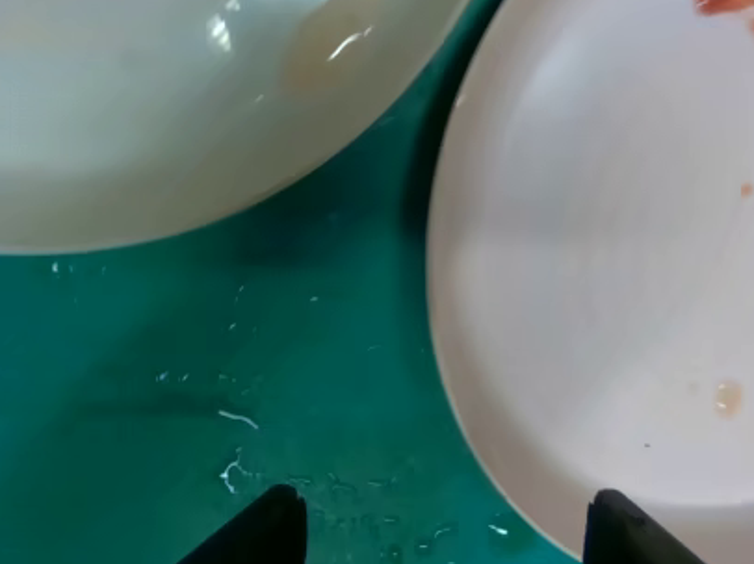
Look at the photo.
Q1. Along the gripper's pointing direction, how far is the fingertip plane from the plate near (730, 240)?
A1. The forward offset of the plate near (730, 240) from the gripper's fingertips along the gripper's pointing direction is 8.1 centimeters.

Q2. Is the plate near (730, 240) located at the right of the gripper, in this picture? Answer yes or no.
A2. yes

